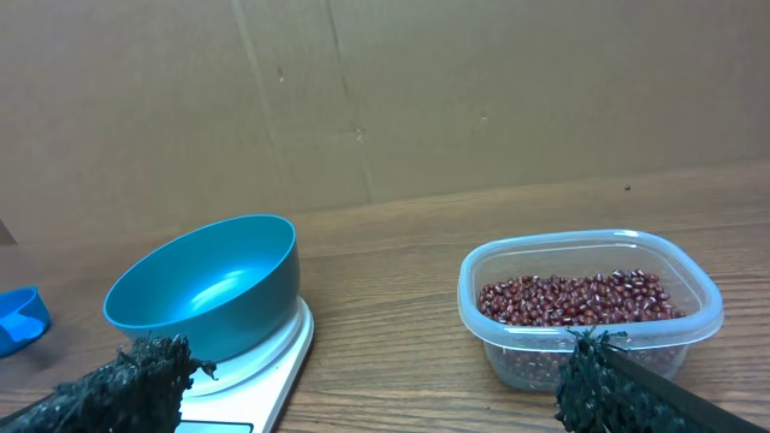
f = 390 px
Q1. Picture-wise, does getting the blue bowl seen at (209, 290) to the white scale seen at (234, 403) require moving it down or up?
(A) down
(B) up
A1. (A)

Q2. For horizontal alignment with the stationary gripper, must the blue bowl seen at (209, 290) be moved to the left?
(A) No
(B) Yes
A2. (A)

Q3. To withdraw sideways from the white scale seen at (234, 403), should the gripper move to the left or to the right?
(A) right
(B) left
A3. (A)

